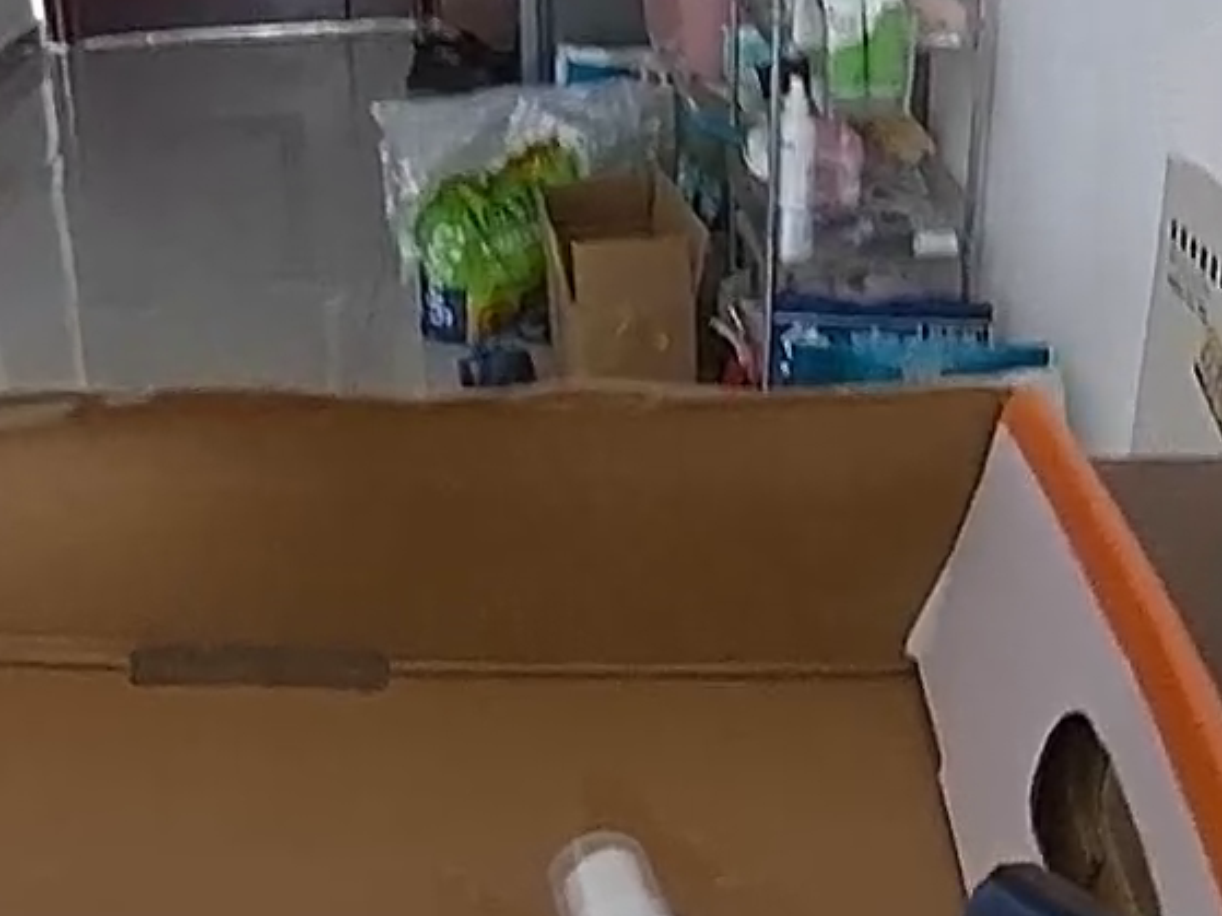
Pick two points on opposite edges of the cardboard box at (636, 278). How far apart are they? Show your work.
True size ≈ 19.4 cm
Edges: (549, 278), (700, 278)
Size in the image = 700 - 549 = 151 px
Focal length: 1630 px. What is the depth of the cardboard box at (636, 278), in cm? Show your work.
Distance = focal length × true size / size in the image = 1630 × 19.4 / 151 = 209.4 cm
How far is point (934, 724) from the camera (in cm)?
32.1
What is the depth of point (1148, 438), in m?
1.294
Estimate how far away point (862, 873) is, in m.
0.291
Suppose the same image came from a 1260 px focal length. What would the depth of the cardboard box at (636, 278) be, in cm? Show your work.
Distance = focal length × true size / size in the image = 1260 × 19.4 / 151 = 161.9 cm
